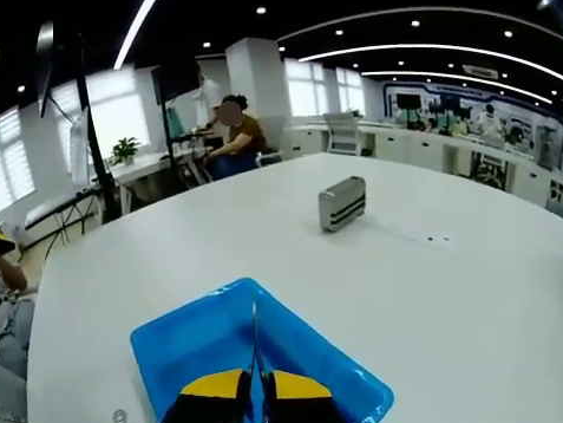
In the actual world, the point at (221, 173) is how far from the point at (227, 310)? Best guess: 1808 mm.
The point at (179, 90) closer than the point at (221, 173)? Yes.
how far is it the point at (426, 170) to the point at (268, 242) 718 mm
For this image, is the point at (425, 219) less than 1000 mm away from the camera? Yes.
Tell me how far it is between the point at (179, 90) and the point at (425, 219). 1804 mm or so.
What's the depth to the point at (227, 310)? 209 mm or so.
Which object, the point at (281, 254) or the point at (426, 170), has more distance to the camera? I'd go with the point at (426, 170).
